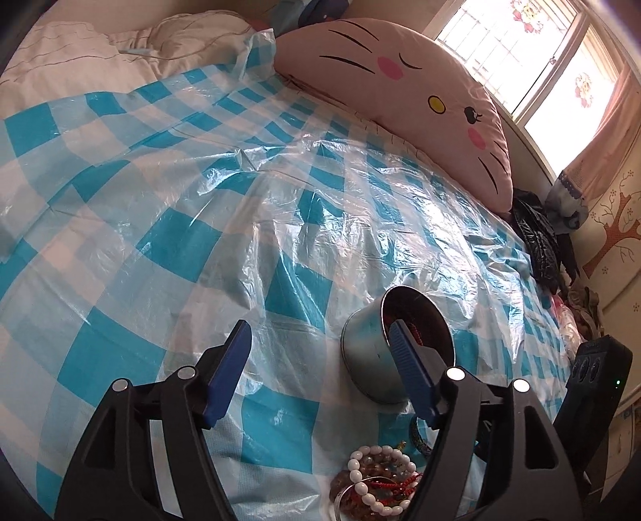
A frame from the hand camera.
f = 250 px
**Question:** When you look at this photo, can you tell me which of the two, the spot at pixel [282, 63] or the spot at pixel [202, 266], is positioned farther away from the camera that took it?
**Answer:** the spot at pixel [282, 63]

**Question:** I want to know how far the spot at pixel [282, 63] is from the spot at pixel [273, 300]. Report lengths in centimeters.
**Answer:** around 75.5 cm

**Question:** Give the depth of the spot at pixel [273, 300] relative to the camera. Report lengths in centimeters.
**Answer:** around 18.3 cm

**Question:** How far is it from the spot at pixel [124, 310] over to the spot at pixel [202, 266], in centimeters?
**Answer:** around 7.0 cm

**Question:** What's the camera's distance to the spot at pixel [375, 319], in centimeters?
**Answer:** around 17.3 cm

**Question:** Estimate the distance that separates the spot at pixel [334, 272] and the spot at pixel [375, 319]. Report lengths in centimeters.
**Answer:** around 7.3 cm

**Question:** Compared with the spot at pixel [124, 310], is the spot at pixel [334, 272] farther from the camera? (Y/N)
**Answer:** Y

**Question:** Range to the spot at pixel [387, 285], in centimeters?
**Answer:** around 26.3 cm

